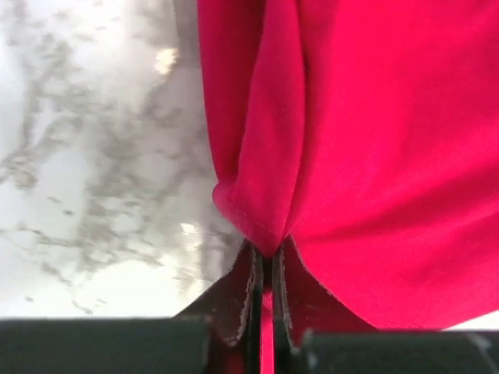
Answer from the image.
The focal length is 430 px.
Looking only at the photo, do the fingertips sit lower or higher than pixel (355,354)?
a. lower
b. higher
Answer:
b.
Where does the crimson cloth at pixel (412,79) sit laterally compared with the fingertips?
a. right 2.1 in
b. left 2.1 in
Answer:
a.
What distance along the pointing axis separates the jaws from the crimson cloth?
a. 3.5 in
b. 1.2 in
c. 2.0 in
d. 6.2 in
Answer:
c.
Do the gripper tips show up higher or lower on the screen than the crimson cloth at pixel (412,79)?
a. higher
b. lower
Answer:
b.
